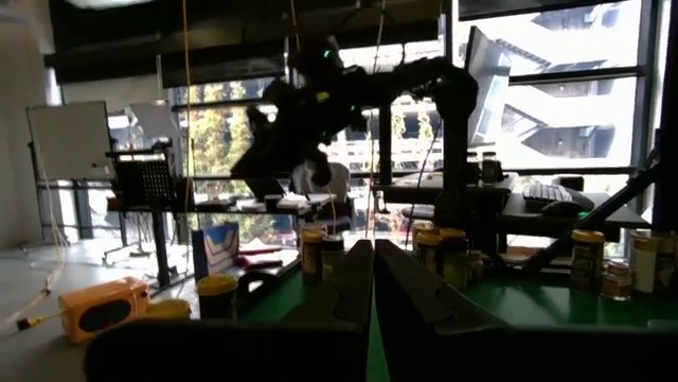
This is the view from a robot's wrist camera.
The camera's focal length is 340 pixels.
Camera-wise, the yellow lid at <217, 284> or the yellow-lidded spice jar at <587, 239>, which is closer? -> yellow lid
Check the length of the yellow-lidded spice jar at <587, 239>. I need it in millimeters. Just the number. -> 109
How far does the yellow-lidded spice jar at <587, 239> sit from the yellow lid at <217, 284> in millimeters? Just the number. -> 625
